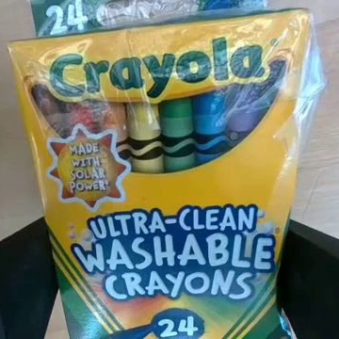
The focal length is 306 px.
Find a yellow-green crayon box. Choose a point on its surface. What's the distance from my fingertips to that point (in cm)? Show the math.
Where the fingertips would meet: pixel (160, 226), depth ≈ 11.0 cm
Yellow-green crayon box: pixel (169, 188), depth ≈ 7.6 cm
Forward = object depth - fingertip depth = 7.6 - 11.0 = -3.4 cm
Right of the fingertips ≈ -0.1 cm
Down from the fingertips ≈ -1.5 cm
Total distance = sqrt(forward^2 + right^2 + down^2) = sqrt((-3.4)^2 + (-0.1)^2 + (-1.5)^2) = 3.7 cm
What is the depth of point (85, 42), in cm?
6.9
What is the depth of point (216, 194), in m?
0.08
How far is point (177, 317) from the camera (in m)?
0.08
